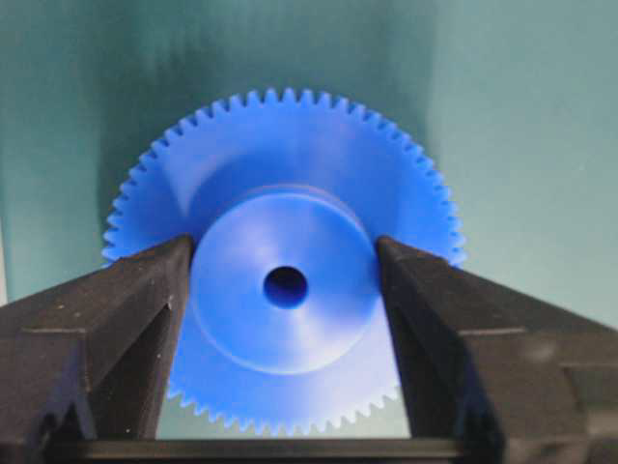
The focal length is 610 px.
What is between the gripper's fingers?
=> A blue plastic gear's hub
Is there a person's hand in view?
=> No, there is no person's hand in view.
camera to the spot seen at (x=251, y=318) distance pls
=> 0.158 m.
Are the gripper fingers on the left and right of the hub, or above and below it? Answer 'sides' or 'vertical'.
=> Sides
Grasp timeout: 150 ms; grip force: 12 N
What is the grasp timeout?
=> 150 ms
